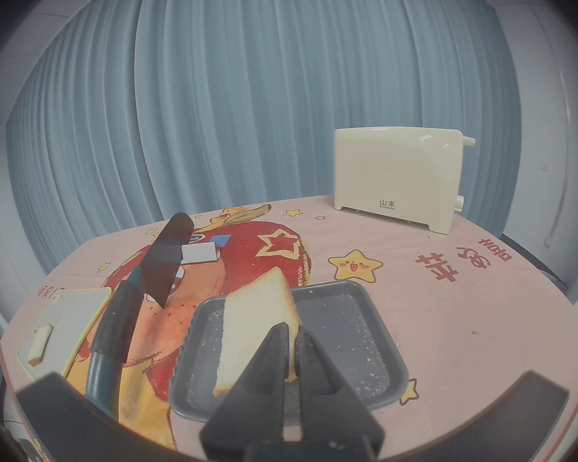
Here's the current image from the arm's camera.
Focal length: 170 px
Distance of pixel [380, 237] from the lens?
Options: 391 millimeters | 235 millimeters | 650 millimeters
235 millimeters
I want to know how far the dark grey rectangular metal tray at [364, 346] is from pixel [397, 381].
Options: 34 millimeters | 68 millimeters
34 millimeters
What is the distance between pixel [136, 288] and pixel [355, 334], measured point to point?
Options: 182 millimeters | 354 millimeters
182 millimeters
the depth at the dark grey rectangular metal tray at [364, 346]?
Options: 103 millimeters | 63 millimeters
103 millimeters
the depth at pixel [316, 181]?
Options: 920 millimeters | 2002 millimeters
920 millimeters
At what distance from the camera does pixel [397, 381] appear?
Options: 40 millimeters | 73 millimeters
73 millimeters
How far back from the lens is pixel [252, 133]?
Options: 783 millimeters | 357 millimeters
783 millimeters
Let me know the depth of pixel [322, 151].
Options: 478 millimeters | 848 millimeters
848 millimeters
